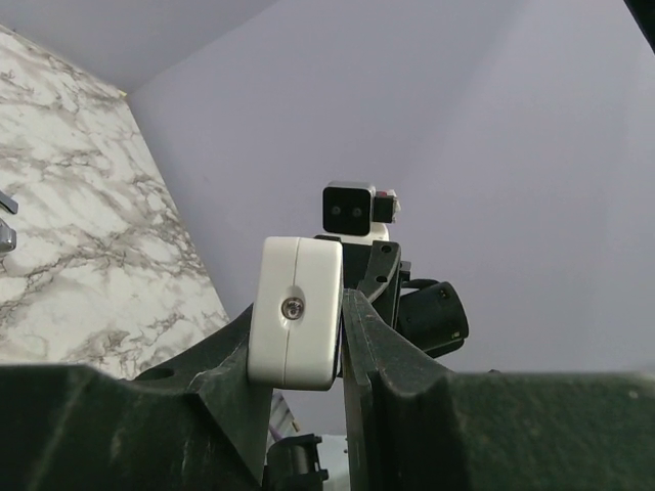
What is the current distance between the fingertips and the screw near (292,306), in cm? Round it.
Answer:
5 cm
